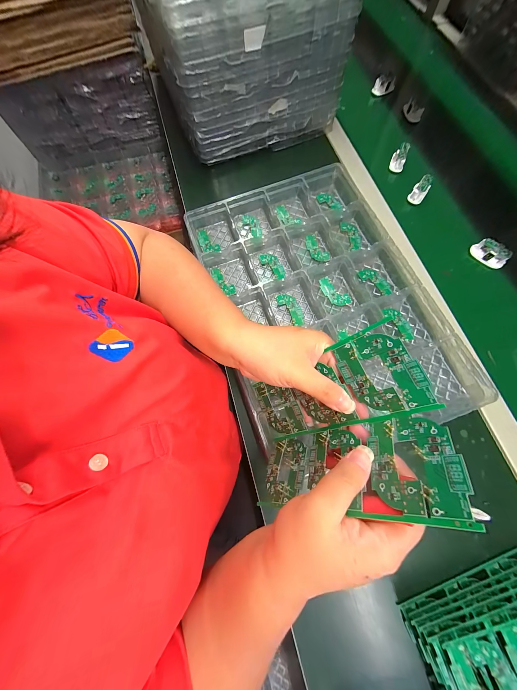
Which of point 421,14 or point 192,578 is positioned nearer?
point 192,578

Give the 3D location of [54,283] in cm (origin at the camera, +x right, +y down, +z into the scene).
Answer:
(-15.0, -4.5, 16.6)

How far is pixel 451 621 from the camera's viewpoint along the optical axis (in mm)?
244

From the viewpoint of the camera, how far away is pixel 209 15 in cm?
31.3

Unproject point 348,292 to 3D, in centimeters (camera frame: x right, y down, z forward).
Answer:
(15.1, -8.9, 38.0)

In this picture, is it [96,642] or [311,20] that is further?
[311,20]

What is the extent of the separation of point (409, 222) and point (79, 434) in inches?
23.89

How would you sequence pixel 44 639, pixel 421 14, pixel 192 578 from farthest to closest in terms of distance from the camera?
pixel 421 14
pixel 192 578
pixel 44 639

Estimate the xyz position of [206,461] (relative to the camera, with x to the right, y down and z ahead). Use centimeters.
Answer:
(-5.3, 11.8, 22.8)

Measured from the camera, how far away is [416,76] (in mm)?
697

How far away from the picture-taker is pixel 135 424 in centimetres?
18.6

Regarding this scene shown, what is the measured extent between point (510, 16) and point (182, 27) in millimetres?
740

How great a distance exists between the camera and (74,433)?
151 millimetres

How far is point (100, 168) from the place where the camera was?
788 mm

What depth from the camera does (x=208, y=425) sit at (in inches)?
10.03

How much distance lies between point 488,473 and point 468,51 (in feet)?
3.450

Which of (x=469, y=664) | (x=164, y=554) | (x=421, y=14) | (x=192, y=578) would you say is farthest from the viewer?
(x=421, y=14)

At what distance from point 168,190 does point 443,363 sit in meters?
0.895

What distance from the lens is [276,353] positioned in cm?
19.0

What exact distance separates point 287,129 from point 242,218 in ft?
0.756

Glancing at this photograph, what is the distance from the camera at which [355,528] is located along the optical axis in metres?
0.142

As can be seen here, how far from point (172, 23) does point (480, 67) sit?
79.5cm
